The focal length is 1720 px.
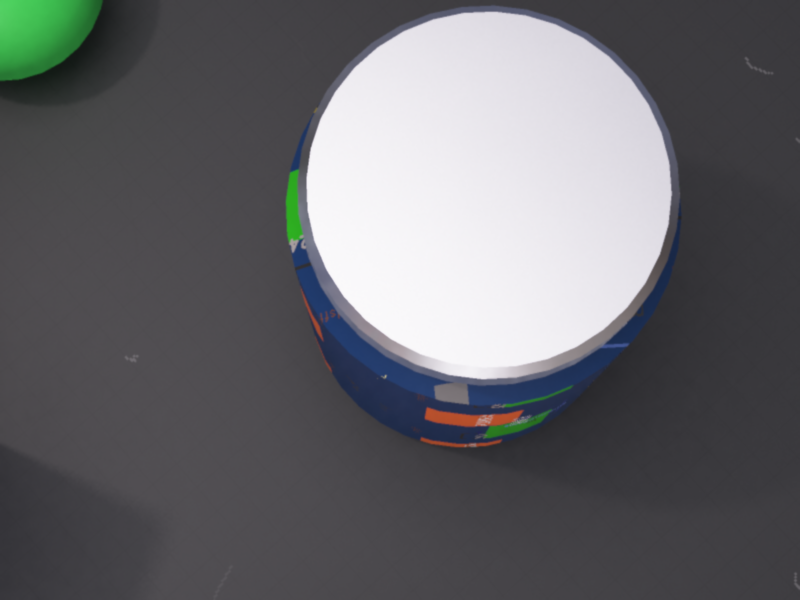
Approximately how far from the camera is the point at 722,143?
1.565 ft

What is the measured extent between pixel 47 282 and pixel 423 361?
0.168 meters

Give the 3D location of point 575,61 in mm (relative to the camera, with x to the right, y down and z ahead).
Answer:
(35, -48, 346)

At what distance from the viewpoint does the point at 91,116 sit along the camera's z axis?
0.477 metres

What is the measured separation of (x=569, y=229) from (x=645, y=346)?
0.441ft

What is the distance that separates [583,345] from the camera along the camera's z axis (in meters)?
0.337

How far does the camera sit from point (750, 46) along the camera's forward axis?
48.2cm

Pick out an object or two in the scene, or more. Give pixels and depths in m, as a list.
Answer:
- jar [481, 221]: 0.340 m

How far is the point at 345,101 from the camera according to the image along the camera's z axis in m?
0.344

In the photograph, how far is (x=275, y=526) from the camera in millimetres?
459

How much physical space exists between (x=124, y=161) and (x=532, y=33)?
0.165 m

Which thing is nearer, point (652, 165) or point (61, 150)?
point (652, 165)

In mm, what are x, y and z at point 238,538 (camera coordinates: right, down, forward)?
(-43, 63, 458)

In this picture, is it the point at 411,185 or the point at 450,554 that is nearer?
the point at 411,185

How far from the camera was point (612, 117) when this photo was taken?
0.344 m

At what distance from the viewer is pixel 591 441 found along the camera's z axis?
463 millimetres

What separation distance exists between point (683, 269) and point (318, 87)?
11.2 cm
